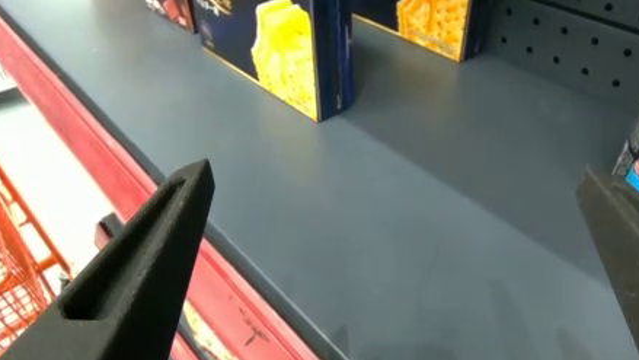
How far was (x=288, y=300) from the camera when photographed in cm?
22.6

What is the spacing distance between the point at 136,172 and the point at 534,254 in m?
0.235

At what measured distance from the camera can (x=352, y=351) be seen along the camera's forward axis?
20.6 cm

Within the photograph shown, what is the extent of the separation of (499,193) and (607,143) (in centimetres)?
9.3

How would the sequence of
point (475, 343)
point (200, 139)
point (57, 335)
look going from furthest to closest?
1. point (200, 139)
2. point (475, 343)
3. point (57, 335)

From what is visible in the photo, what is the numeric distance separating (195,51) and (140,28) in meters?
0.073

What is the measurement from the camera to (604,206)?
0.103 m

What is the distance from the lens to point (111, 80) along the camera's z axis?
15.02 inches

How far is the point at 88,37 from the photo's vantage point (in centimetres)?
43.6

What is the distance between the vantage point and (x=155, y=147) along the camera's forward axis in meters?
0.319

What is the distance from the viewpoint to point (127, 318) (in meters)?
0.079

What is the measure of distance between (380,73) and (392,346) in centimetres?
22.4

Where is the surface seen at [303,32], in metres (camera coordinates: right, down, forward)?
(-0.009, -0.087, 0.287)

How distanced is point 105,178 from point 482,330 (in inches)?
10.60

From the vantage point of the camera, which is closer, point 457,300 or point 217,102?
point 457,300

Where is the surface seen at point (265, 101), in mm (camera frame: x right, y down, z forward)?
(-38, -56, 348)

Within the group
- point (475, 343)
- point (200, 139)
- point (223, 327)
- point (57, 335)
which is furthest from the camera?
point (200, 139)

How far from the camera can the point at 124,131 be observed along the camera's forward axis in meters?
0.333

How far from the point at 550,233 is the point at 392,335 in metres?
0.107

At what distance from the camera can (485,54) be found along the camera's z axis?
0.384 metres

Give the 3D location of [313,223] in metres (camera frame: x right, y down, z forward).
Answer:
(-0.003, 0.024, 0.263)

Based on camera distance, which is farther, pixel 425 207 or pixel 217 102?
pixel 217 102
